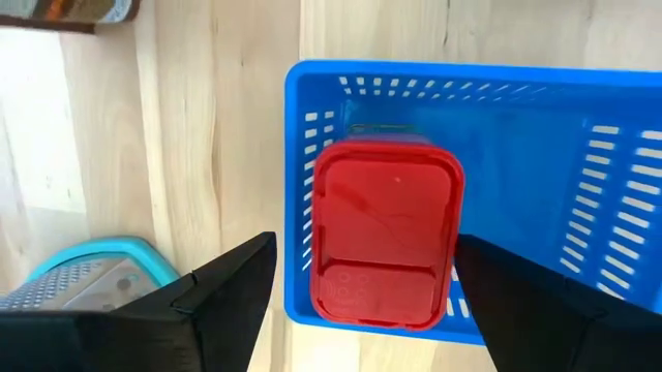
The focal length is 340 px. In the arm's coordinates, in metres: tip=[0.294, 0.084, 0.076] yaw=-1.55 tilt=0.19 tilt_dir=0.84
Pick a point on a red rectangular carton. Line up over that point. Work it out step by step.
Red rectangular carton: pixel (386, 236)
Going straight down, the gripper lands at: (365, 247)
Offset right in the picture: about 0.006 m
Offset up in the picture: about 0.005 m
Picture right, in the arm's axes = (cos(yaw), sin(yaw)) = (cos(-1.55), sin(-1.55)) = (0.021, -1.000)
Picture up, in the arm's axes = (-sin(yaw), cos(yaw)) = (1.000, 0.021)
Move = offset right * picture right + offset up * picture up = 0.006 * (0.021, -1.000) + 0.005 * (1.000, 0.021) = (0.005, -0.006) m
New position = tip + move = (0.294, 0.084) + (0.005, -0.006) = (0.299, 0.078) m
Distance to move = sqrt(0.005^2 + (-0.006)^2) = 0.008 m
Lined up to begin with (within 0.02 m)? 0.008 < 0.02, so yes
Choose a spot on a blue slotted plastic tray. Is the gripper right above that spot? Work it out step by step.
Blue slotted plastic tray: pixel (539, 156)
Going straight down, the gripper lands at: (365, 247)
Offset right in the picture: about 0.085 m
Offset up in the picture: about 0.021 m
Picture right, in the arm's axes = (cos(yaw), sin(yaw)) = (cos(-1.55), sin(-1.55)) = (0.021, -1.000)
Picture up, in the arm's axes = (-sin(yaw), cos(yaw)) = (1.000, 0.021)
Move = offset right * picture right + offset up * picture up = 0.085 * (0.021, -1.000) + 0.021 * (1.000, 0.021) = (0.023, -0.085) m
New position = tip + move = (0.294, 0.084) + (0.023, -0.085) = (0.317, -0.001) m
Distance to move = sqrt(0.023^2 + (-0.085)^2) = 0.088 m
Lined up (within 0.02 m)? 0.088 >= 0.02, so no
